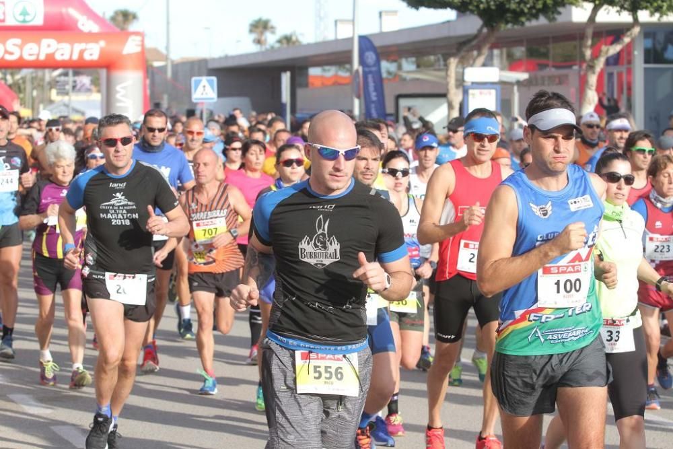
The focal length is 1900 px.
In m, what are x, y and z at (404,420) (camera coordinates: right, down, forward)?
(0.48, 1.40, 13.53)

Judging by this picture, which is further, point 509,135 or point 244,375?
point 509,135

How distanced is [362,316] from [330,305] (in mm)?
231

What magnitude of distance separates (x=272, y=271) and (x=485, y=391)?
10.5 feet

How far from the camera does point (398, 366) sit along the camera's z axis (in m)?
11.4

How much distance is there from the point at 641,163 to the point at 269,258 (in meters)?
7.41

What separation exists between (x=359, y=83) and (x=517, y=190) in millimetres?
37838

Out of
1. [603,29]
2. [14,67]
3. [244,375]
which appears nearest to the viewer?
[244,375]

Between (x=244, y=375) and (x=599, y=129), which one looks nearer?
(x=244, y=375)

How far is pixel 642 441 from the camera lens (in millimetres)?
9447

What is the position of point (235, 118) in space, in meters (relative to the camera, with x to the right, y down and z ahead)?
(-2.27, -2.38, 42.50)

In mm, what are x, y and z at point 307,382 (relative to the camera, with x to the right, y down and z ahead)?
(-119, 660, 7925)

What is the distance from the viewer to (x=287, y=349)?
8070 millimetres

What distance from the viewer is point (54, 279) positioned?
16.1 metres

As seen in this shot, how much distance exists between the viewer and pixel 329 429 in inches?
318

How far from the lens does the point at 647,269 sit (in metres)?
10.6

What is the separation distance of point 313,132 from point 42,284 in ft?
27.8

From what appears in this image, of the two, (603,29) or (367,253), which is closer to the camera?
(367,253)

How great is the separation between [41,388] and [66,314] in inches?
25.3

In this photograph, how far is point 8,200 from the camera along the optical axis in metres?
17.2

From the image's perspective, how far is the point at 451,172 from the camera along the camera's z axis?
38.9ft

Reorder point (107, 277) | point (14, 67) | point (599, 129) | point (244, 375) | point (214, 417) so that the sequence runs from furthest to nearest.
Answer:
point (14, 67) → point (599, 129) → point (244, 375) → point (214, 417) → point (107, 277)

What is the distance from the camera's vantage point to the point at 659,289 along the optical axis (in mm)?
11275
